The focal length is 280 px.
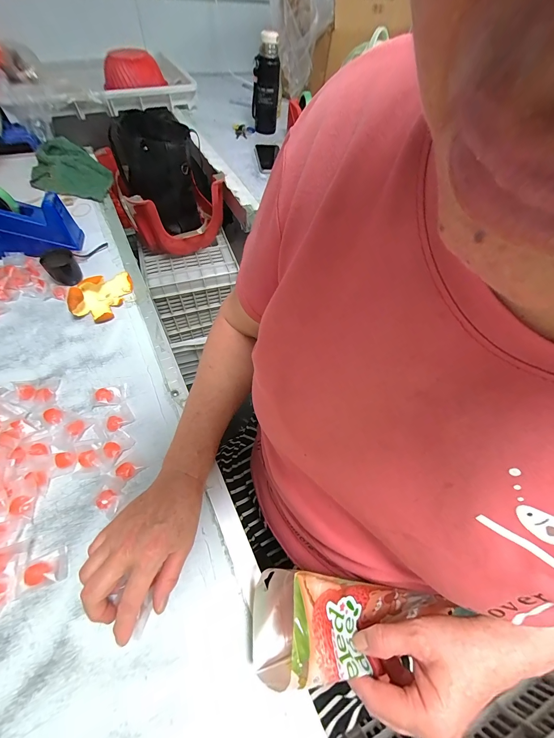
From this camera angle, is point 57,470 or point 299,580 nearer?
point 299,580

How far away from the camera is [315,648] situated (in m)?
0.23

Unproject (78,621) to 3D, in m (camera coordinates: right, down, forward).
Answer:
(-0.204, 0.258, 0.291)

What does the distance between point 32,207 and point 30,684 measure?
0.71 m

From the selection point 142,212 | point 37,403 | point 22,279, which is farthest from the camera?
point 142,212

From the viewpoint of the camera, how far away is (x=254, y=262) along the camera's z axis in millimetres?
277

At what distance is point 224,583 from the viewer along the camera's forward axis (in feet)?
1.04

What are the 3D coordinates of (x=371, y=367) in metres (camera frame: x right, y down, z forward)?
(0.063, -0.001, 0.190)

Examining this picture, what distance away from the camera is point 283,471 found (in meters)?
0.29

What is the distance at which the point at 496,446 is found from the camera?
0.506ft

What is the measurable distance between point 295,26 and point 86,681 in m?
1.70

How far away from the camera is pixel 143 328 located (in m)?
0.50

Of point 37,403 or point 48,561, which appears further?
point 37,403

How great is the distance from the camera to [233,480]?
1.597ft

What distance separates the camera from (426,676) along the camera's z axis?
0.23 metres

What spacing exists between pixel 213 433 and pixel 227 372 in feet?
0.26

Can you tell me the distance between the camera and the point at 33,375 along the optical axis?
0.44m

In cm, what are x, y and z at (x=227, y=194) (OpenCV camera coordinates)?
(-12.7, -45.3, 73.9)

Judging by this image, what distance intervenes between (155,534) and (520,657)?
329 mm

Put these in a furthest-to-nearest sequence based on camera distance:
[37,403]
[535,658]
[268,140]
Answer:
[268,140], [37,403], [535,658]

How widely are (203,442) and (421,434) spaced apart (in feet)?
0.82

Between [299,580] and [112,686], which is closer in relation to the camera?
[299,580]

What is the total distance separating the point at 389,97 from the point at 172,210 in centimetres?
79.6
